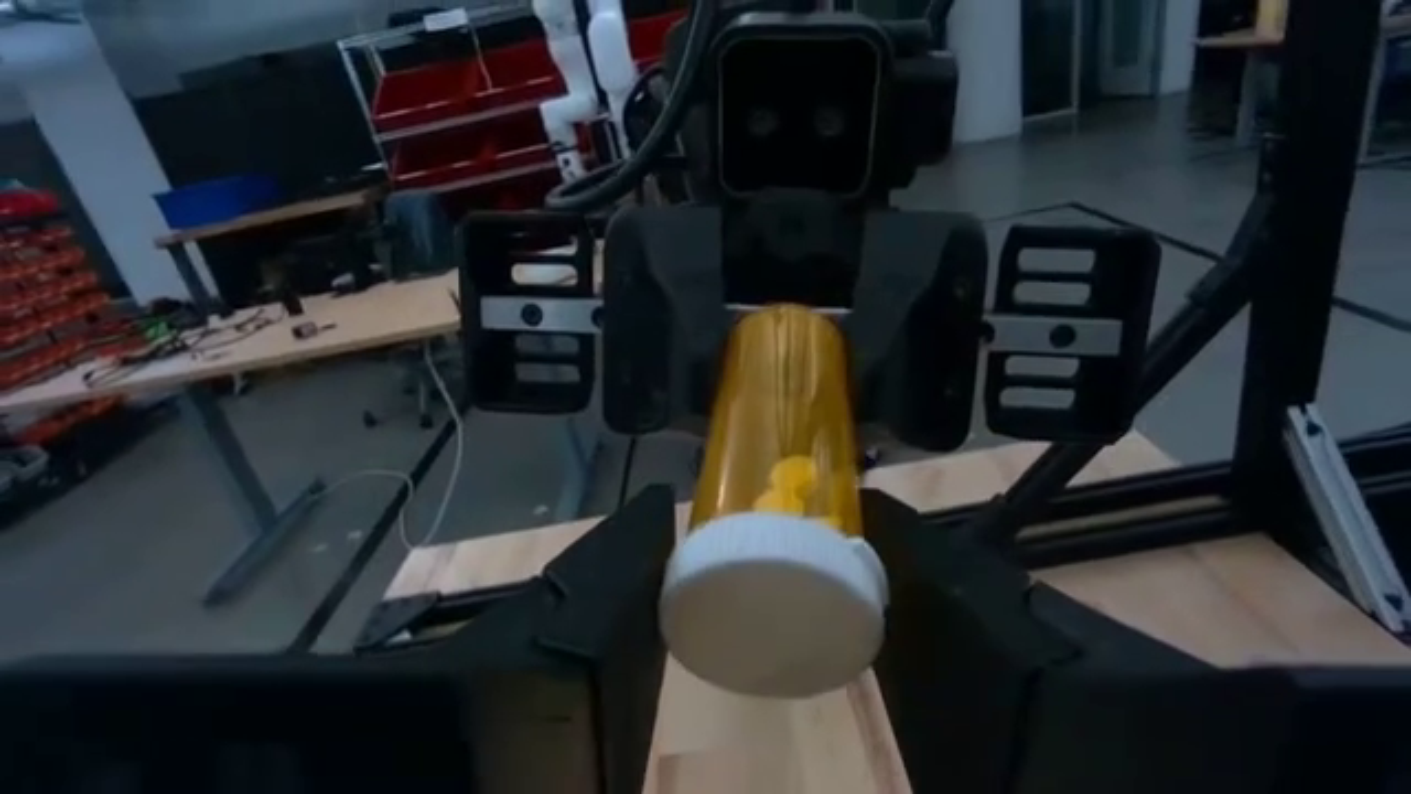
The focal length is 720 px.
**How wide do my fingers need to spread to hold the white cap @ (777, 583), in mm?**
26 mm.

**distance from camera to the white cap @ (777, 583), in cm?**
8 cm.

